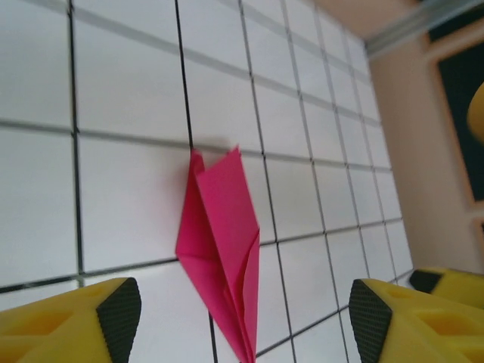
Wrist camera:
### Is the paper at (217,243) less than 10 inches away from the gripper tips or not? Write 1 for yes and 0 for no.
1

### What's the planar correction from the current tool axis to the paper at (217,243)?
0.8 inches to the left; 3.0 inches down

